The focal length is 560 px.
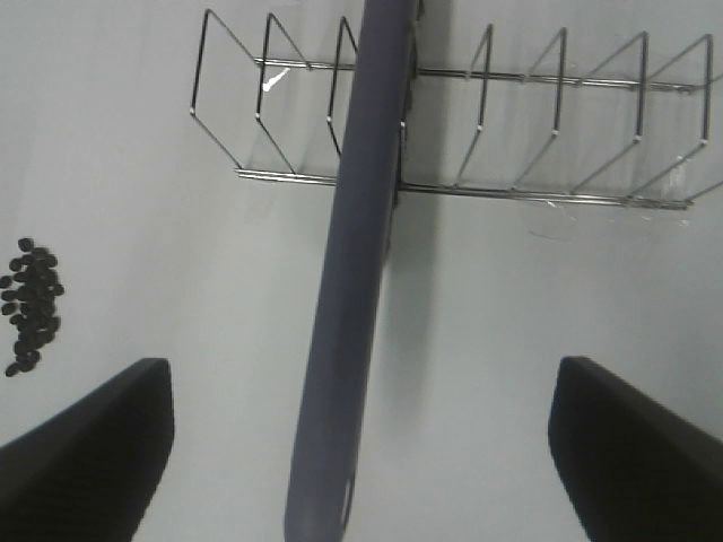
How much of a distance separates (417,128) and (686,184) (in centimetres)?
17.9

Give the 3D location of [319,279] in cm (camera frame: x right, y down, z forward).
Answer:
(-2.9, 1.9, 38.5)

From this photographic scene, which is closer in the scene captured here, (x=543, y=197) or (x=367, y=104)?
(x=367, y=104)

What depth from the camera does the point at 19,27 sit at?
418 millimetres

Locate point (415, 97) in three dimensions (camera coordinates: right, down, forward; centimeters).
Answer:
(3.7, -10.6, 39.2)

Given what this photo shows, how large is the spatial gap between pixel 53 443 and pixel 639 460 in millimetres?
87

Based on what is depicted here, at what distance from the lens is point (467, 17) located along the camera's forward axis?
394mm

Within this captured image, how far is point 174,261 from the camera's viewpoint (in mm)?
394

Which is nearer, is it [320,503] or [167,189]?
[320,503]

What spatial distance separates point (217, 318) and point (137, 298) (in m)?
0.058

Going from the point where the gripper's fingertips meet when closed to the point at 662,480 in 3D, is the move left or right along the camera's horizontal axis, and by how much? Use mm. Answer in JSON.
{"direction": "right", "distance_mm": 43}

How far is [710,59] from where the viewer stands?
37.7 cm

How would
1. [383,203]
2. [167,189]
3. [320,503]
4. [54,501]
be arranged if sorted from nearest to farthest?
1. [54,501]
2. [320,503]
3. [383,203]
4. [167,189]

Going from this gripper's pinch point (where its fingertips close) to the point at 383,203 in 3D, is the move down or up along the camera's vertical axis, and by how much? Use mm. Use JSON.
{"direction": "up", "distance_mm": 54}

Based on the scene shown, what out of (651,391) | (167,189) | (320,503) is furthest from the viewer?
(167,189)

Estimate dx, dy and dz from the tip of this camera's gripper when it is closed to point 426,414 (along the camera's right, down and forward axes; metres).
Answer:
(0.042, 0.076, 0.250)

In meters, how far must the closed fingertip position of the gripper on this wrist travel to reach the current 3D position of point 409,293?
0.261

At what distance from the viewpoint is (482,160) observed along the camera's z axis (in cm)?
38.4

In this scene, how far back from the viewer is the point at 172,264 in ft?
1.291

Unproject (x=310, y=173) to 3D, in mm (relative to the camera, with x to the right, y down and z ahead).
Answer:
(-36, -54, 393)

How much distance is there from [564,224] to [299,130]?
0.191 meters

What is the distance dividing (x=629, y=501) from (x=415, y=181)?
1.012ft

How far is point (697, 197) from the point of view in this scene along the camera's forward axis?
1.214 ft

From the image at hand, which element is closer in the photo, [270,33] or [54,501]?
[54,501]

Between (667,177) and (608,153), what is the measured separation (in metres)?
0.040

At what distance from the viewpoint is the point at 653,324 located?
0.365m

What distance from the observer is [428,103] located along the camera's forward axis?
39.0 centimetres
